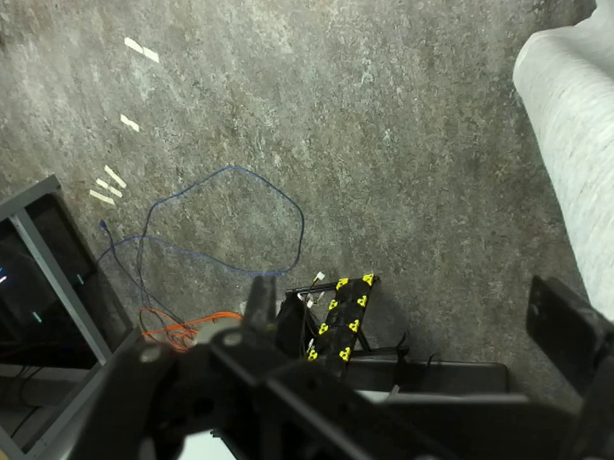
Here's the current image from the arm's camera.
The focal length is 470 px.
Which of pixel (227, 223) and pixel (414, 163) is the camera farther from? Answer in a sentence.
Of pixel (227, 223) and pixel (414, 163), the more distant from the viewpoint is pixel (227, 223).
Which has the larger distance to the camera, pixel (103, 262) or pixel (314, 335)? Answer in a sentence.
In terms of distance to the camera, between pixel (103, 262) and pixel (314, 335) the larger belongs to pixel (103, 262).
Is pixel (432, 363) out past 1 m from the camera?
yes
